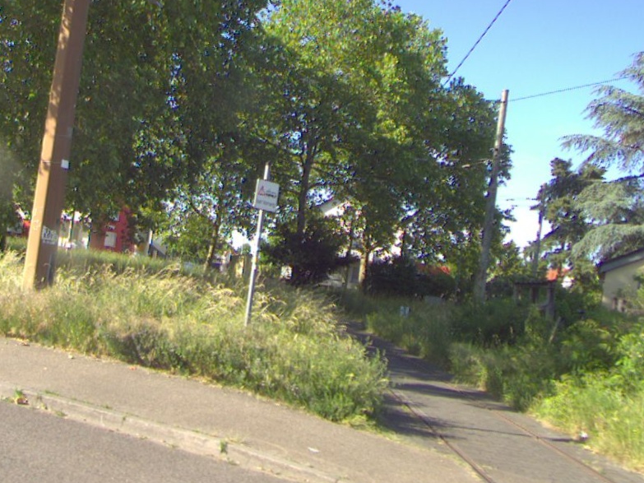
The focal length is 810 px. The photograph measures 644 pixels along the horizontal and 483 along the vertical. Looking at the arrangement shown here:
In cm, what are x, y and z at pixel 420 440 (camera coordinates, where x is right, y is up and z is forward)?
(102, -207, 908)

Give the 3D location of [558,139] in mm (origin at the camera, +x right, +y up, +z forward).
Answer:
(11296, 4803, 42944)

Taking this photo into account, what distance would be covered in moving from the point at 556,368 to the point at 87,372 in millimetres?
8506

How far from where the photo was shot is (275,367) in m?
9.35

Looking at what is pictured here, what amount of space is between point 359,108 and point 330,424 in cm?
3494

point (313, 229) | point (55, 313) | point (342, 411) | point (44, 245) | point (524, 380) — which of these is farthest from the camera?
point (313, 229)

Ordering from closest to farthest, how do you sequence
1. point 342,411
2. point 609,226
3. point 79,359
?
point 342,411, point 79,359, point 609,226

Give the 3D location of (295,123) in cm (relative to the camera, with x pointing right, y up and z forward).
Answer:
(-146, 582, 4195)

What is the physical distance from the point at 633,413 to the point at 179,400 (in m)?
5.50

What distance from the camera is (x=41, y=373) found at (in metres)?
8.40

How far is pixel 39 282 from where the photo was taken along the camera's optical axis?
12033 mm

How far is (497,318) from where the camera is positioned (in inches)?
723

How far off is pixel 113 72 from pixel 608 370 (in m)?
10.9

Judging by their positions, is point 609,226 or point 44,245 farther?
point 609,226

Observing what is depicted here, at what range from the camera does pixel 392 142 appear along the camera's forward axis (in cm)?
3941

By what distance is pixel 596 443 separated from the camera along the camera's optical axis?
10668 mm

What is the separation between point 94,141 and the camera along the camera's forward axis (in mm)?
16652

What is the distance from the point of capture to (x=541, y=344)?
16.3 metres

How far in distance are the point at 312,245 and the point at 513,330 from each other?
26936 mm

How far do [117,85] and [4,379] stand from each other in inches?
440

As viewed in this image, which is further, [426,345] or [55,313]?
[426,345]

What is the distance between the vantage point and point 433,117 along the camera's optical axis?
4426 centimetres

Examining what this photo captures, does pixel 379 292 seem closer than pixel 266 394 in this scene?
No
